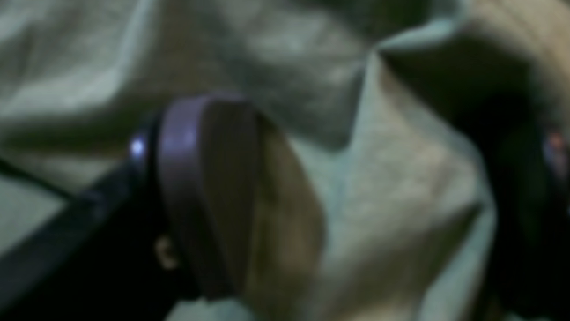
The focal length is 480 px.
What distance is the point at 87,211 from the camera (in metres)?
0.08

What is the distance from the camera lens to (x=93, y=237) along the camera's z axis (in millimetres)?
75

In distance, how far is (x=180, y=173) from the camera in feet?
0.27

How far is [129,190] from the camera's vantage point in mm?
85

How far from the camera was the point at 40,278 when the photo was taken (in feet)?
0.22
